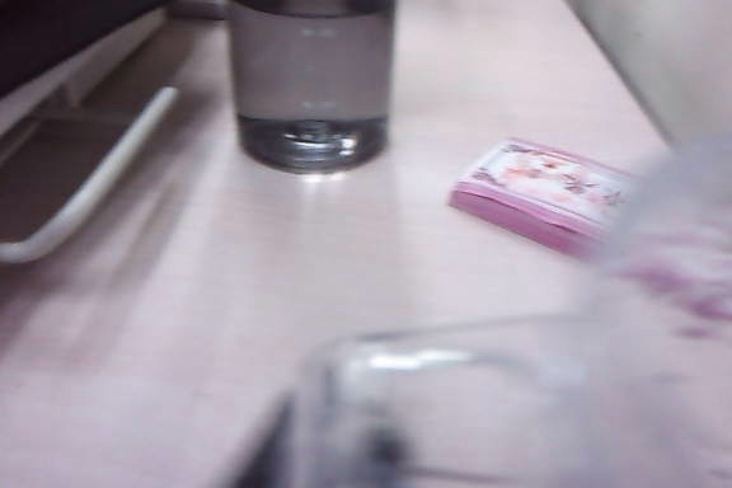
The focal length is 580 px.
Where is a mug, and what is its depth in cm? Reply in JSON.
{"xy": [503, 398], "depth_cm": 15.3}
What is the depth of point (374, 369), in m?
0.159
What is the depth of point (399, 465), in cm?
8.0
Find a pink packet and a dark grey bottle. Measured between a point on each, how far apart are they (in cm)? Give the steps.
Pink packet: at (540, 189), depth ≈ 22.8 cm
Dark grey bottle: at (310, 42), depth ≈ 21.8 cm
Gap across the image ≈ 10.5 cm
Depth gap = 22.8 − 21.8 = 1.0 cm
Straight-line distance = √(gap across the image² + depth gap²) = √(10.5² + 1.0²) = 10.5 cm
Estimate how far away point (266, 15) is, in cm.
21.4
